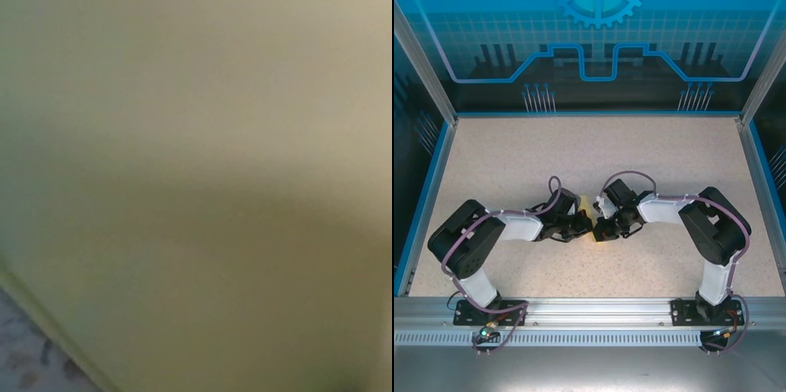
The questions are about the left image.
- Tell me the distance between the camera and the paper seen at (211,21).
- 7.0 cm.
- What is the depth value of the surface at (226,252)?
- 7.8 cm.
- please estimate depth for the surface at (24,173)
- 6.6 cm.
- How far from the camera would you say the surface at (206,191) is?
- 7.5 cm.
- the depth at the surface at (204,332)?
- 7.9 cm.
